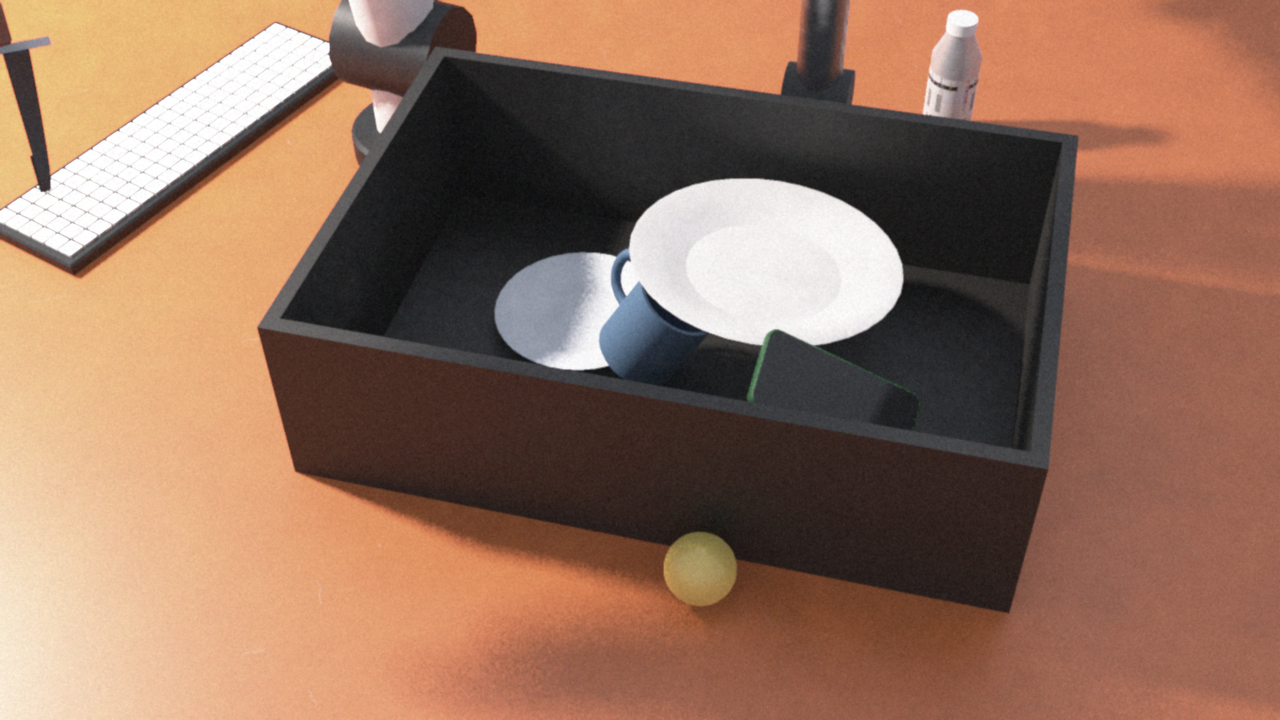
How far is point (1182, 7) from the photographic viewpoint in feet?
5.84

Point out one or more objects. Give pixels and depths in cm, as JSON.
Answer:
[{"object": "ball", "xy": [700, 569], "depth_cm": 113.9}, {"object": "mug", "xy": [644, 334], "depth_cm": 127.5}]

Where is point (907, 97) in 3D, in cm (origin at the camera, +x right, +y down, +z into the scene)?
(29.5, -28.9, 165.8)

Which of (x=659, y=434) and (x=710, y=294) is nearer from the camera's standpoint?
(x=659, y=434)

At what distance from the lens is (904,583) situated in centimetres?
117.6

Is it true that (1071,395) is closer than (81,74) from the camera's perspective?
Yes

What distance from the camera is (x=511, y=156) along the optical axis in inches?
58.58

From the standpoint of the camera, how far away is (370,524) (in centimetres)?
123.9

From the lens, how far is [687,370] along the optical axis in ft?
4.45

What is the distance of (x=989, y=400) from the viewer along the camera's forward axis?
1326mm

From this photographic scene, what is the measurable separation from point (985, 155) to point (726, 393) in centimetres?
31.5

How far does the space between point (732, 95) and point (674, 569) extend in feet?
1.52

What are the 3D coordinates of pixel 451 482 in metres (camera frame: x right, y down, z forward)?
(-0.155, 0.101, 1.235)

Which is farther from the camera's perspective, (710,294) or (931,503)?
(710,294)

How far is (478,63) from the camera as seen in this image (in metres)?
1.42

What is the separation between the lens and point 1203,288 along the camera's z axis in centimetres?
143.1

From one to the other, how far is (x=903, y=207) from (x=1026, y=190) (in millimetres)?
114

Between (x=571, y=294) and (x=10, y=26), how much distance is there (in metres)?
0.84
